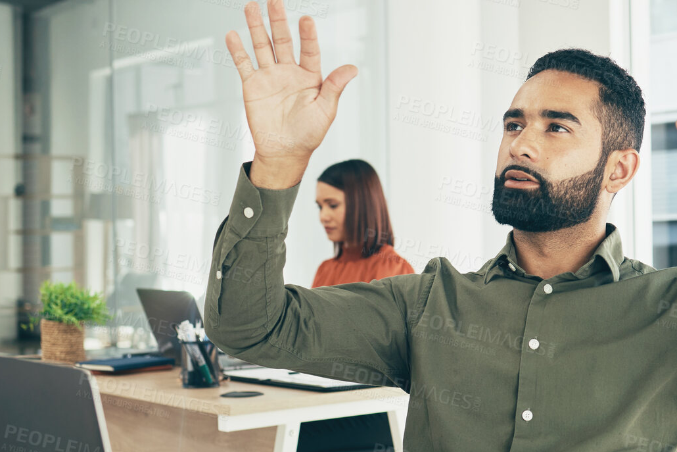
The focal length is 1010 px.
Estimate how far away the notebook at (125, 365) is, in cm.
317.0
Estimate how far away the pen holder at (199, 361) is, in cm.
279.5
